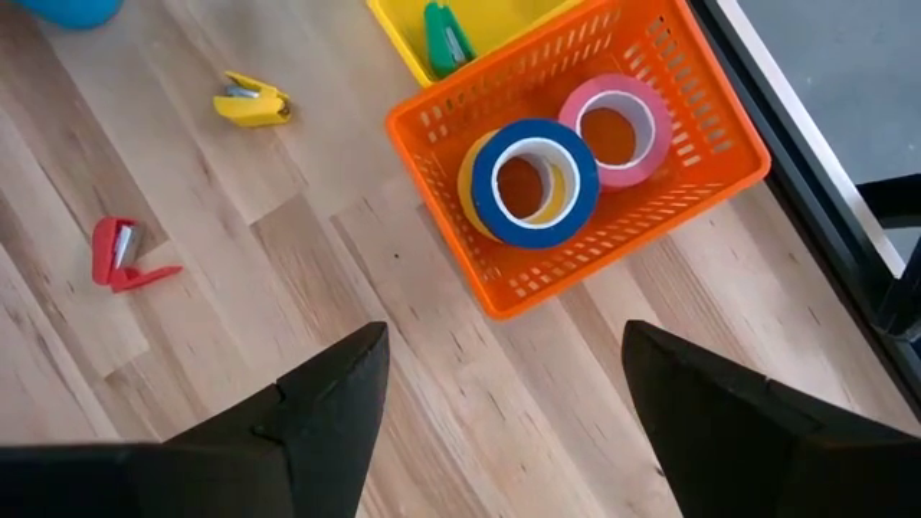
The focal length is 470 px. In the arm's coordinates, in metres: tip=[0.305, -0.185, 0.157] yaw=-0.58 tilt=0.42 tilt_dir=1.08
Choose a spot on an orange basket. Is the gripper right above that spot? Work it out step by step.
Orange basket: at (635, 38)
Where the gripper would land: (502, 314)
Error right in the image ~ 0.072 m
Error up in the image ~ 0.147 m
Image right, in the arm's axes = (cos(yaw), sin(yaw)) = (cos(-0.58), sin(-0.58)) = (0.836, -0.548)
Image up, in the arm's axes = (-sin(yaw), cos(yaw)) = (0.548, 0.836)
Move = error right * image right + error up * image up = 0.072 * (0.836, -0.548) + 0.147 * (0.548, 0.836) = (0.141, 0.083) m
Target = tip + move = (0.305, -0.185) + (0.141, 0.083) = (0.446, -0.102) m
Distance to move = sqrt(0.141**2 + 0.083**2) = 0.164 m
Lined up (within 0.02 m)? 0.164 >= 0.02, so no
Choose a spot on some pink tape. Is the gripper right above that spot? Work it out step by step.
Pink tape: at (615, 92)
Where the gripper would land: (502, 314)
Error right in the image ~ 0.060 m
Error up in the image ~ 0.116 m
Image right, in the arm's axes = (cos(yaw), sin(yaw)) = (cos(-0.58), sin(-0.58)) = (0.836, -0.548)
Image up, in the arm's axes = (-sin(yaw), cos(yaw)) = (0.548, 0.836)
Move = error right * image right + error up * image up = 0.060 * (0.836, -0.548) + 0.116 * (0.548, 0.836) = (0.114, 0.064) m
Target = tip + move = (0.305, -0.185) + (0.114, 0.064) = (0.419, -0.121) m
Distance to move = sqrt(0.114**2 + 0.064**2) = 0.131 m
Lined up (within 0.02 m)? 0.131 >= 0.02, so no
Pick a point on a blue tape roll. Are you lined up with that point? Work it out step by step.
Blue tape roll: at (538, 137)
Where the gripper would land: (502, 314)
Error right in the image ~ 0.018 m
Error up in the image ~ 0.084 m
Image right, in the arm's axes = (cos(yaw), sin(yaw)) = (cos(-0.58), sin(-0.58)) = (0.836, -0.548)
Image up, in the arm's axes = (-sin(yaw), cos(yaw)) = (0.548, 0.836)
Move = error right * image right + error up * image up = 0.018 * (0.836, -0.548) + 0.084 * (0.548, 0.836) = (0.061, 0.060) m
Target = tip + move = (0.305, -0.185) + (0.061, 0.060) = (0.366, -0.125) m
Distance to move = sqrt(0.061**2 + 0.060**2) = 0.086 m
Lined up (within 0.02 m)? 0.086 >= 0.02, so no
